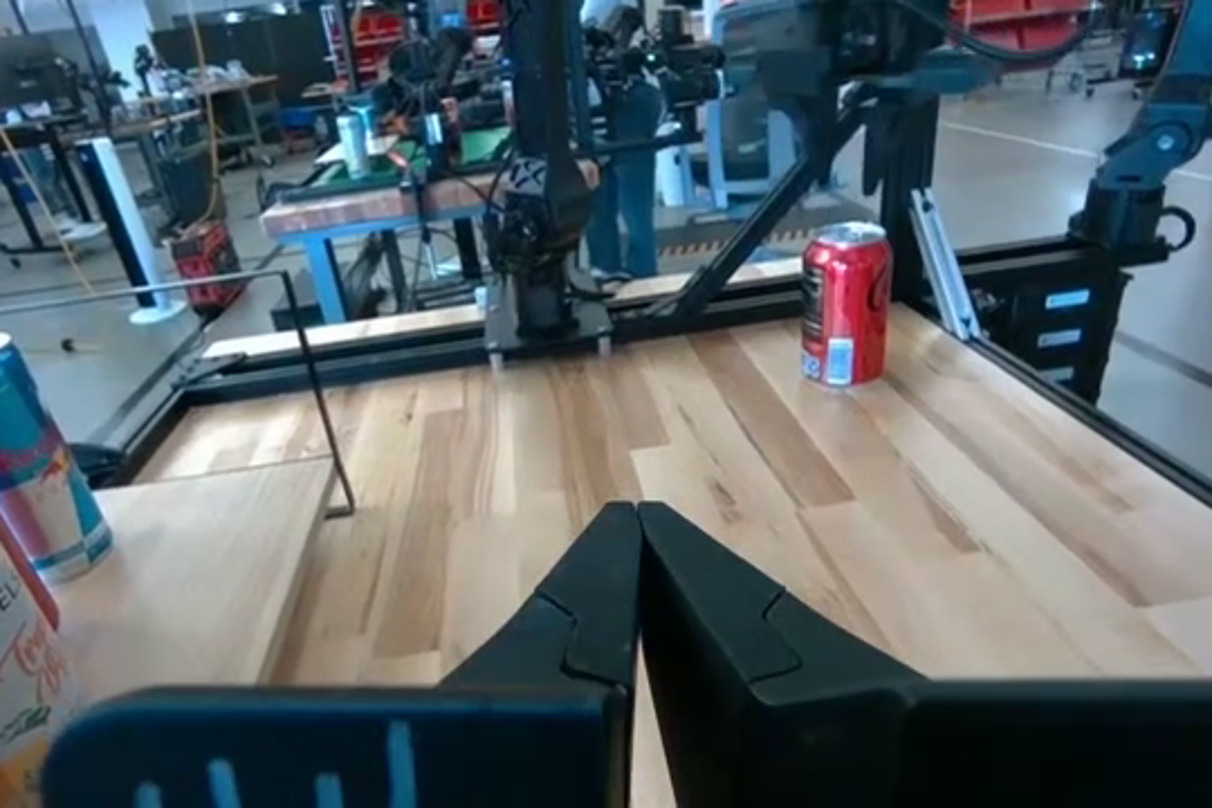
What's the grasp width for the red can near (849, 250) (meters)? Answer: 0.06 m
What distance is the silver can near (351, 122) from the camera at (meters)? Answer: 1.93 m
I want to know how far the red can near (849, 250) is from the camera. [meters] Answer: 0.54 m
